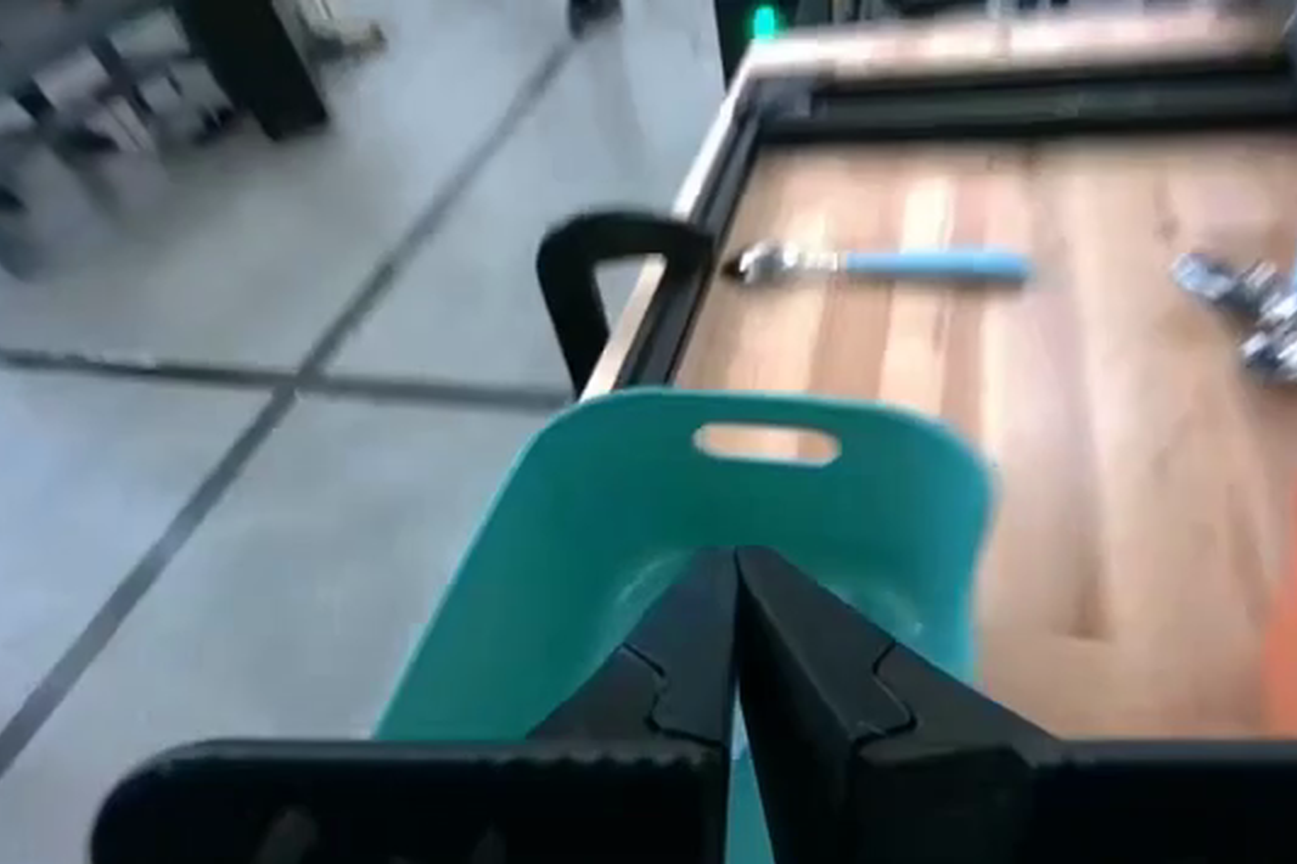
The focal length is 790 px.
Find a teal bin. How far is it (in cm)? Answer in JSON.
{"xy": [621, 497], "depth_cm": 28.9}
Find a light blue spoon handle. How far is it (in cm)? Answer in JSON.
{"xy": [923, 264], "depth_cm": 39.6}
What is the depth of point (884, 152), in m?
0.491
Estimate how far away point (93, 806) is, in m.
1.222
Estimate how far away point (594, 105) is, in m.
2.619
